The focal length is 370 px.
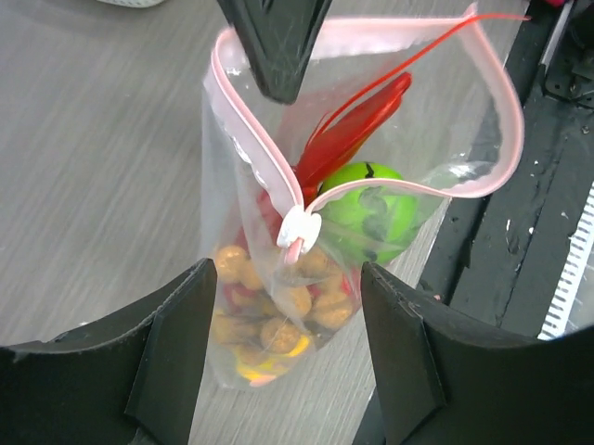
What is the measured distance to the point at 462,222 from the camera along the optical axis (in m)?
0.444

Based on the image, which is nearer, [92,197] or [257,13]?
[257,13]

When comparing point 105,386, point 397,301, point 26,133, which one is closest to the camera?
point 105,386

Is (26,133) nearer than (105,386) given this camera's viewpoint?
No

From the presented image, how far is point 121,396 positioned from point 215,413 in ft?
1.261

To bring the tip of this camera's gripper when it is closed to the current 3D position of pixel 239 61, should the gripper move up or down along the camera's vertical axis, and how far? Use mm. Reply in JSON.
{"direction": "up", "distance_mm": 87}

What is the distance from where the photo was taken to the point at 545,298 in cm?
41.3

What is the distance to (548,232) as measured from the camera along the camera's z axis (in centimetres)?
42.7

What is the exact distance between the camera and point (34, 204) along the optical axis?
455 mm

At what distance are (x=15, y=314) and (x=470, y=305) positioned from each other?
0.535m

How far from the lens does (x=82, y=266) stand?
0.438m

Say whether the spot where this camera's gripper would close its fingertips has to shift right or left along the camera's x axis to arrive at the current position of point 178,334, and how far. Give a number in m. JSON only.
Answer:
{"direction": "left", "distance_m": 0.030}

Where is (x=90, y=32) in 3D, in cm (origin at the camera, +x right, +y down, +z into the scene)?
(-28.7, -26.6, 49.9)

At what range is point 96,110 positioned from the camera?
1.564ft

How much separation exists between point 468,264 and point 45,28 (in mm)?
641

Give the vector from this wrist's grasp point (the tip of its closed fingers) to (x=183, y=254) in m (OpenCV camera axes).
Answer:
(-0.134, 0.018, 0.289)

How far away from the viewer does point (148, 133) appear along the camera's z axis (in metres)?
0.469

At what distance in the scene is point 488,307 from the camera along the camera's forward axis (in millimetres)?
414

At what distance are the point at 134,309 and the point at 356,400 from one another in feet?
1.202

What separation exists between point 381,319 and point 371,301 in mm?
15

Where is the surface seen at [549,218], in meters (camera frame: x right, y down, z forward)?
(0.301, -0.007, 0.430)

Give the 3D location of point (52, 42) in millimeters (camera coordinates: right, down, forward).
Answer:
(-339, -252, 498)

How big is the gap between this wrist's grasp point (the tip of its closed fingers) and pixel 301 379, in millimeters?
301

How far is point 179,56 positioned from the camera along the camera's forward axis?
489mm

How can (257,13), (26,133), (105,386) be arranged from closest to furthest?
1. (105,386)
2. (257,13)
3. (26,133)

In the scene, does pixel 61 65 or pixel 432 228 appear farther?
pixel 61 65

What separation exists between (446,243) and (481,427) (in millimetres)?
405
